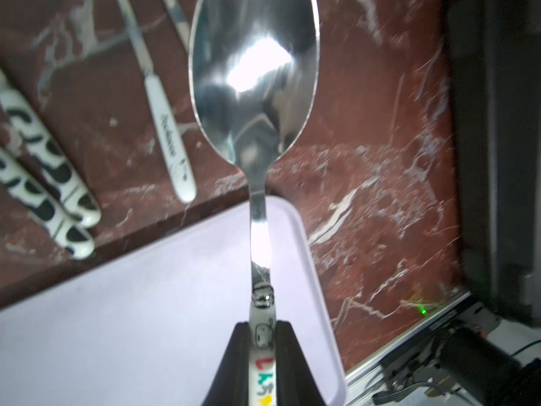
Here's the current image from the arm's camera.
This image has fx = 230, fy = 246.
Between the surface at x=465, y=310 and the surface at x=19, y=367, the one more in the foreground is the surface at x=19, y=367.
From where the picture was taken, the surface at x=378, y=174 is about 9.0in away.
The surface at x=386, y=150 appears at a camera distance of 8.9in.
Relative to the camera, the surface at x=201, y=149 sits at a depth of 6.7in.
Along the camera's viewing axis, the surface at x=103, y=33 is 5.3in out.
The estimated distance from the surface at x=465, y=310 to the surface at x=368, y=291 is 6.5in.
